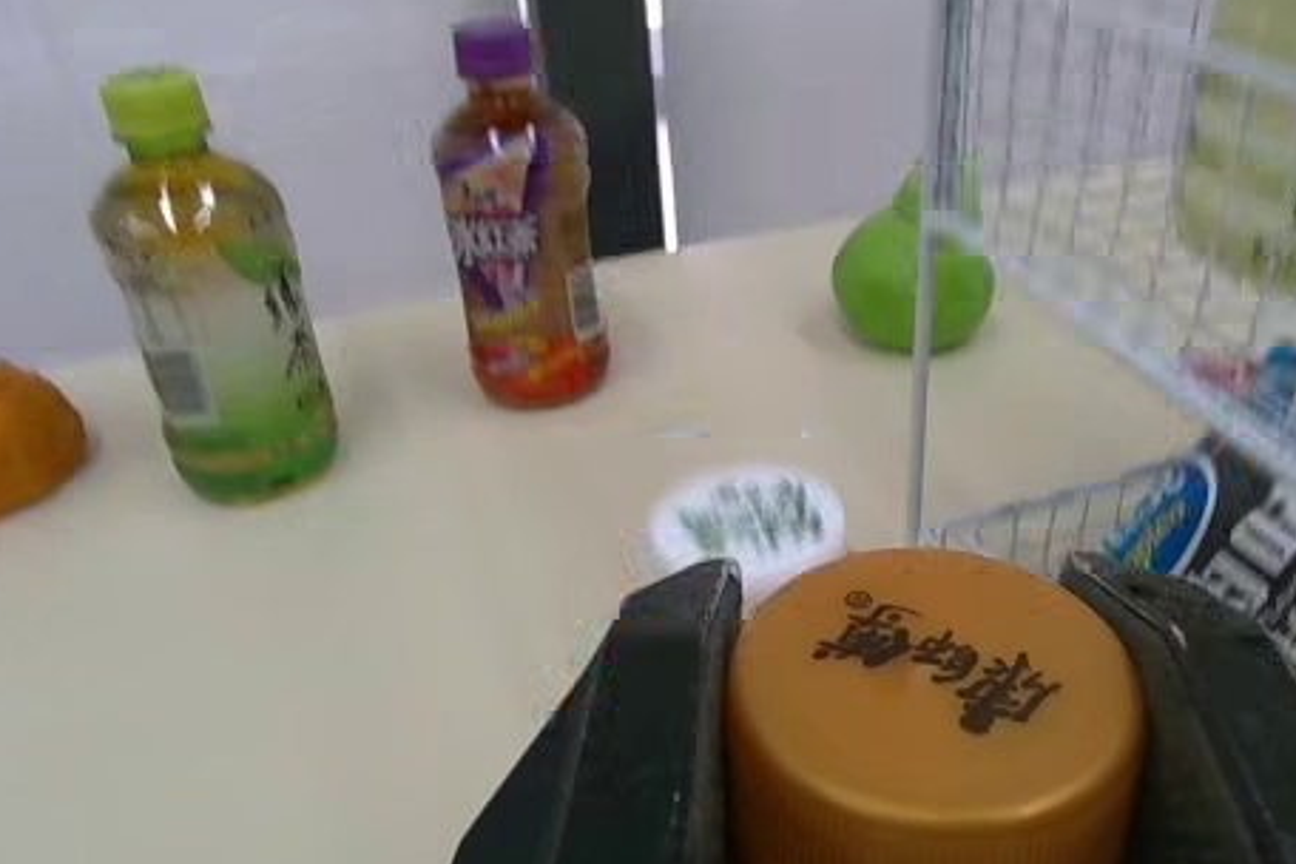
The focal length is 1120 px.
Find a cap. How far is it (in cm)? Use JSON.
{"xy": [930, 709], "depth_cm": 7.6}
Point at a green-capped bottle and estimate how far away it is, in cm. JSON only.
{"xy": [191, 228], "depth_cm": 38.0}
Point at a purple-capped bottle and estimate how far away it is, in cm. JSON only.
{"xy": [507, 149], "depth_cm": 42.9}
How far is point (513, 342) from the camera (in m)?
0.470
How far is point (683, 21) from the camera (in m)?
0.726
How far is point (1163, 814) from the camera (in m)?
0.073
